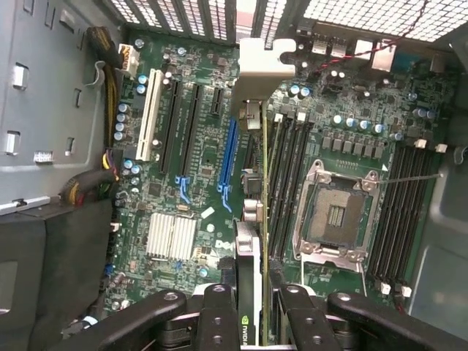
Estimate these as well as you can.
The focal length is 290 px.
Any idea how wide the CPU socket is?
A. 0.019 metres
B. 0.077 metres
C. 0.038 metres
D. 0.155 metres
Answer: B
Q: distance between the motherboard at column 356, row 129 and the CPU socket at column 337, row 208?
A. 0.168 metres
B. 0.079 metres
Answer: B
What distance is the motherboard at column 356, row 129 from the camera at?
A. 0.600 metres
B. 0.281 metres
Answer: B
